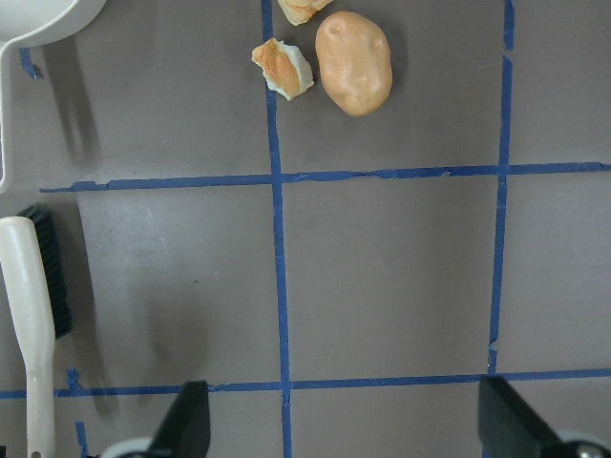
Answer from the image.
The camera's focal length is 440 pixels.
<question>As a diptych made by cutting this image in two, which panel shows the white dustpan, left or right?</question>
<answer>left</answer>
<question>If a conveyor moved the white dustpan sideways until it reached the gripper, would it carry the white dustpan left or right in the camera image?</question>
<answer>right</answer>
